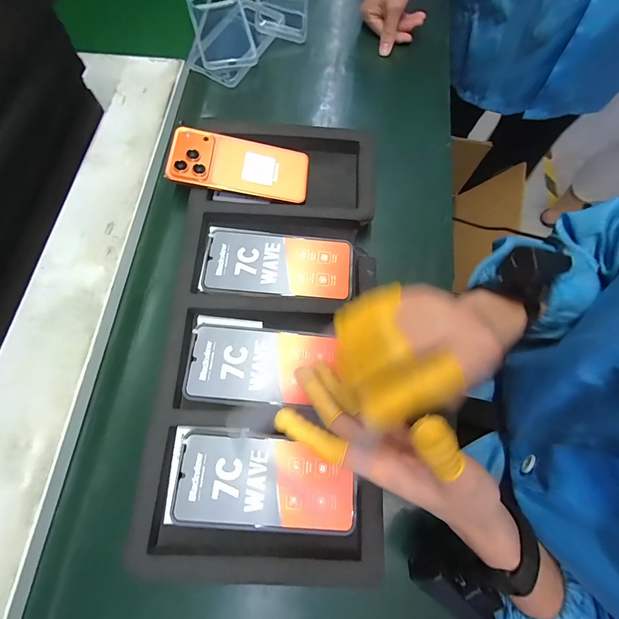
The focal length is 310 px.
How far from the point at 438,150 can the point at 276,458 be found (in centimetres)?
43.1

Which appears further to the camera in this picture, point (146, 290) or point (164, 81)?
point (164, 81)

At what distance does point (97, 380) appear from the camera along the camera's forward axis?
0.32m

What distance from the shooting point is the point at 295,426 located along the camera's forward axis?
0.23 meters

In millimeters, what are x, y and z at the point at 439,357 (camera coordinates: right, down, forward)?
(81, 30, 194)

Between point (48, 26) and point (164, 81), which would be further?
point (164, 81)

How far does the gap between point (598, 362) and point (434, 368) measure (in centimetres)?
15.9

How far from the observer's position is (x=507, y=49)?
1.772 ft

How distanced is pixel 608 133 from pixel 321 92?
0.92 metres

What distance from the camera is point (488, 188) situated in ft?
2.60

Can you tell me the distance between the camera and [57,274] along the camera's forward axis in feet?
1.12

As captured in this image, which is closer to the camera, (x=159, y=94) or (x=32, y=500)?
(x=32, y=500)

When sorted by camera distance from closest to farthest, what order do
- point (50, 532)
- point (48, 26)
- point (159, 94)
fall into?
point (50, 532) → point (48, 26) → point (159, 94)

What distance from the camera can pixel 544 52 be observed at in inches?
20.38

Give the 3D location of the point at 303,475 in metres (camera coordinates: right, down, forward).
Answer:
(-0.006, 0.154, 0.290)

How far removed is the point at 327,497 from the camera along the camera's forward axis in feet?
0.94

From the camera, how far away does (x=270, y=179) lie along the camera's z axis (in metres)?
0.38

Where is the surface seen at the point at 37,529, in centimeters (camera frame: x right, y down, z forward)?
(-24.0, 19.4, 27.4)

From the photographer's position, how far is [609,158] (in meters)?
0.92

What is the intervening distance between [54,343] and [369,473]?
33.0 centimetres

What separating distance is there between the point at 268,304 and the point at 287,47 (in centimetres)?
43.3

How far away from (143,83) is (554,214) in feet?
4.35

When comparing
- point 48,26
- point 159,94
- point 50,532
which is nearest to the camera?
point 50,532
